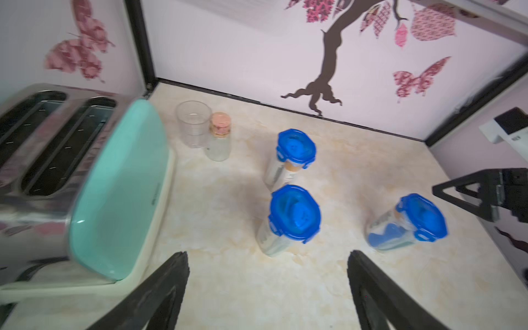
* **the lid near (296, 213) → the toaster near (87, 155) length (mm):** 278
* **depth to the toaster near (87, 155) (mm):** 213
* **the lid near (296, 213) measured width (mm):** 84
